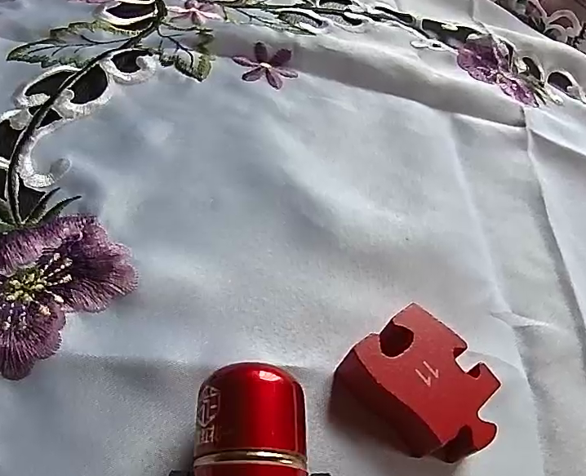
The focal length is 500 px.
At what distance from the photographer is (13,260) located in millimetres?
136

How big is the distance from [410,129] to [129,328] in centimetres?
15.3

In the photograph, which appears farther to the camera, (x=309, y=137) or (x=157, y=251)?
(x=309, y=137)

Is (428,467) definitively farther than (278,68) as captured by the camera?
No

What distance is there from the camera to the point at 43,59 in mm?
199

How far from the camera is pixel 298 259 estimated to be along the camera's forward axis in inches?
6.44

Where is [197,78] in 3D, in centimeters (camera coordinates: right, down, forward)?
(-4.0, -7.1, 20.9)

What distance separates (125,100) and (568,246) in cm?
20.1

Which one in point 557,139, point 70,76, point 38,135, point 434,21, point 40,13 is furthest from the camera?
point 434,21

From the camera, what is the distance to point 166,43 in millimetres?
222

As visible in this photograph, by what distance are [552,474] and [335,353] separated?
0.282ft

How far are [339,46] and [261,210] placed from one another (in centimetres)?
12.1

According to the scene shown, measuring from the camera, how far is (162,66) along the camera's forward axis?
211 millimetres

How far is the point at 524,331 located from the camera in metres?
0.17

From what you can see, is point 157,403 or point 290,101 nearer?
point 157,403

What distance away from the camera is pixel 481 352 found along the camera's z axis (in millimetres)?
160

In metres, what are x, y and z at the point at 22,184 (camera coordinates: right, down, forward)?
(-0.092, -0.022, 0.156)

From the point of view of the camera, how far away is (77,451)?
0.11 m

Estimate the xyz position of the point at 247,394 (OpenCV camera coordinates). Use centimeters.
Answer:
(-1.0, 3.5, 10.8)

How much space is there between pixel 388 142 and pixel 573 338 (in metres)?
0.11

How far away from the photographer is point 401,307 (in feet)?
0.53

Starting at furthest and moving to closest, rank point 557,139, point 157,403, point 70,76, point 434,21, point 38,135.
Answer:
point 434,21, point 557,139, point 70,76, point 38,135, point 157,403

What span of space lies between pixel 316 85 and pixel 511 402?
0.16 metres
